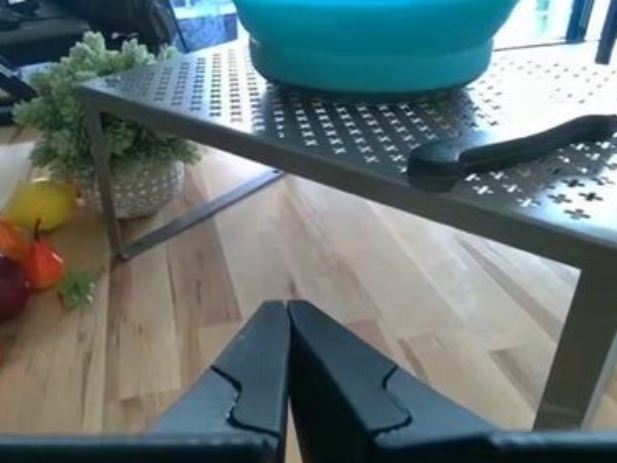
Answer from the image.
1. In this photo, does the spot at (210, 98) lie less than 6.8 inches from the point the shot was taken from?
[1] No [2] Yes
1
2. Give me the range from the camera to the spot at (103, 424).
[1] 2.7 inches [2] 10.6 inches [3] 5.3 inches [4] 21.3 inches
2
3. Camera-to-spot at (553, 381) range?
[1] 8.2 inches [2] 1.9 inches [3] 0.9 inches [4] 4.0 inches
1
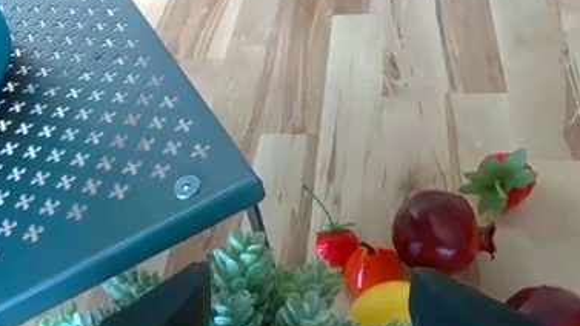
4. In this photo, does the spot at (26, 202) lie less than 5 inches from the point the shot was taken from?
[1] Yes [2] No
2
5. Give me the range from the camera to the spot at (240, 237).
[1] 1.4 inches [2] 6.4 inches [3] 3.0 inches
2
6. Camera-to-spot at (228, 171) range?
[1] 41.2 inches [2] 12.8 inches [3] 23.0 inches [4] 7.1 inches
4
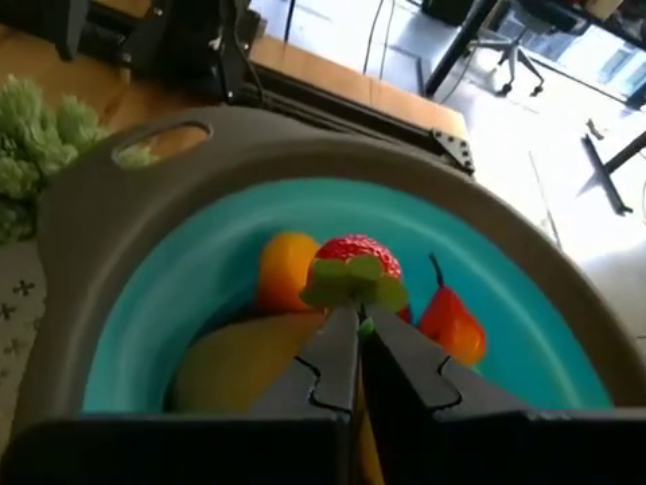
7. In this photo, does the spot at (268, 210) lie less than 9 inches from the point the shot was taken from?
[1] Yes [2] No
1
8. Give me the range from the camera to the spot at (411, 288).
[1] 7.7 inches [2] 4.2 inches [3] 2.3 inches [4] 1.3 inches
1
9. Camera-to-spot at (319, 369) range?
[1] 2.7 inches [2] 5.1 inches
1
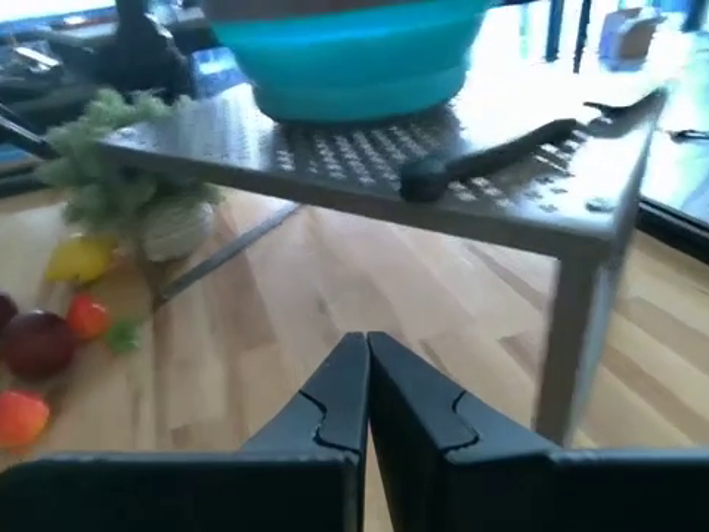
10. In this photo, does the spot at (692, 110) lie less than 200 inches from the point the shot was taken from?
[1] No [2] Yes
2
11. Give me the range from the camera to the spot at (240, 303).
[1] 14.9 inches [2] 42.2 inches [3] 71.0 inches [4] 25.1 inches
1
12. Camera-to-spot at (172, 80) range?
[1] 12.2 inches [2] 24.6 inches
2
